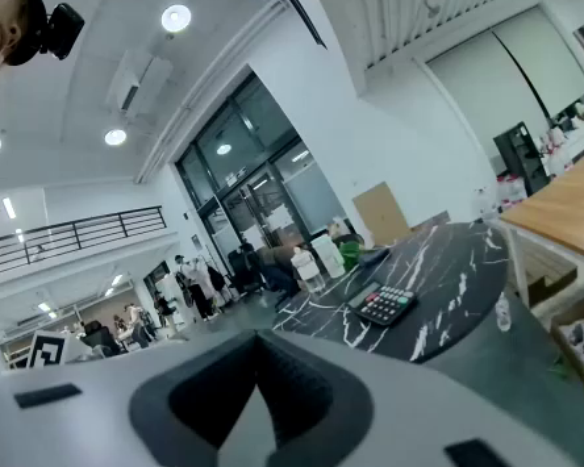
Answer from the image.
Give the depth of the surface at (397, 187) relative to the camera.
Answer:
Maybe 297.6 cm.
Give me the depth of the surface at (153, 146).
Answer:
I'd estimate 431.7 cm.
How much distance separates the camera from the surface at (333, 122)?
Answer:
It's roughly 310.4 cm from the lens.
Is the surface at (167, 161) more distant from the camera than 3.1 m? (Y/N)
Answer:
Y
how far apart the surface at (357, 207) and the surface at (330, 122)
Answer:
That's roughly 147.3 cm.
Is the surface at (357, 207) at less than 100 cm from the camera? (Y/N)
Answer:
N
